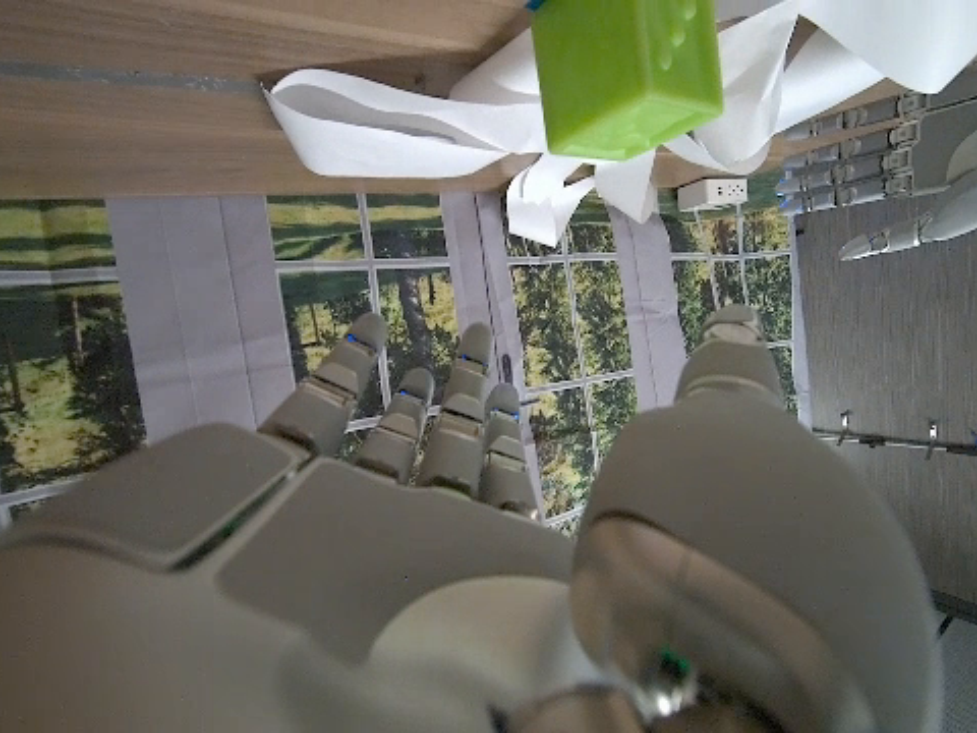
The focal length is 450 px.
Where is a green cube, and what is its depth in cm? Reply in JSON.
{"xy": [625, 51], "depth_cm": 16.8}
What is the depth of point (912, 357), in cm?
176.0
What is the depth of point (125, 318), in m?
0.493
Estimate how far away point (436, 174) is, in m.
0.427
